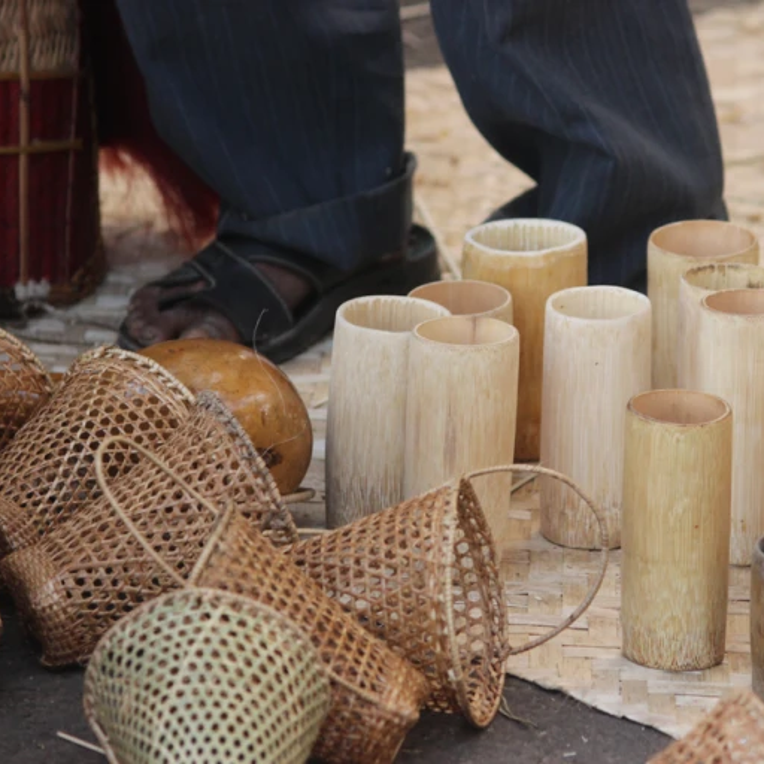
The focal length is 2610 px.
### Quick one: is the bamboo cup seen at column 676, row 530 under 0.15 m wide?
yes

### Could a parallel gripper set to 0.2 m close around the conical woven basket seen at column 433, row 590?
yes

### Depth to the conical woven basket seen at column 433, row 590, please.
1.78 m

